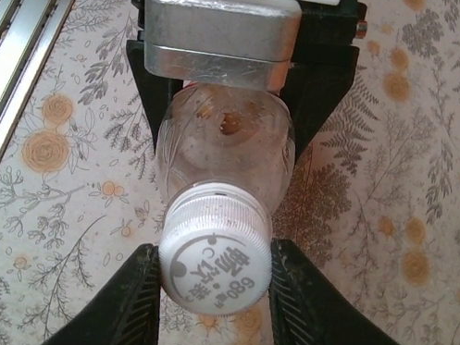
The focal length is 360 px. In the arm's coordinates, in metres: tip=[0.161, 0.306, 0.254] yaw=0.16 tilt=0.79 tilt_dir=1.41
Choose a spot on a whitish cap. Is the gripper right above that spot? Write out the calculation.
Whitish cap: at (215, 260)
Spot straight below the gripper: (213, 259)
Gap right in the picture ≈ -0.003 m
Gap up in the picture ≈ 0.000 m
Picture right, in the arm's axes = (cos(yaw), sin(yaw)) = (cos(0.16), sin(0.16)) = (0.987, 0.159)
Picture up, in the arm's axes = (-sin(yaw), cos(yaw)) = (-0.159, 0.987)
Move = gap right × picture right + gap up × picture up = -0.003 × (0.987, 0.159) + 0.000 × (-0.159, 0.987) = (-0.003, 0.000) m
Goal = tip + move = (0.161, 0.306) + (-0.003, 0.000) = (0.158, 0.306) m
Distance to move = √((-0.003)² + 0.000²) = 0.003 m
Lined up (within 0.02 m)? 0.003 < 0.02, so yes
